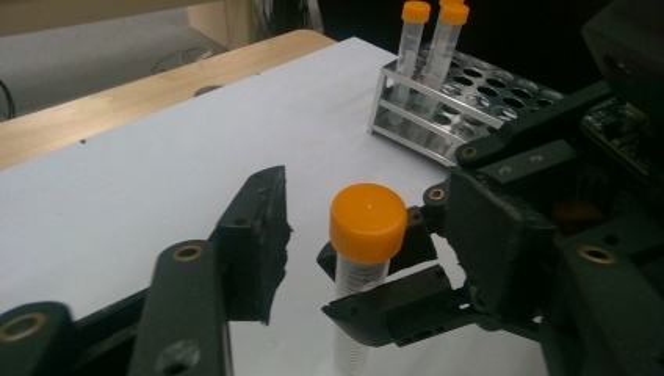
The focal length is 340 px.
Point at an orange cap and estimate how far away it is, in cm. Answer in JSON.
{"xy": [367, 213], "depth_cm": 9.0}
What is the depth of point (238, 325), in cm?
20.3
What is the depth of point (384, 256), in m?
0.09
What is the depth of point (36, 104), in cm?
138.3
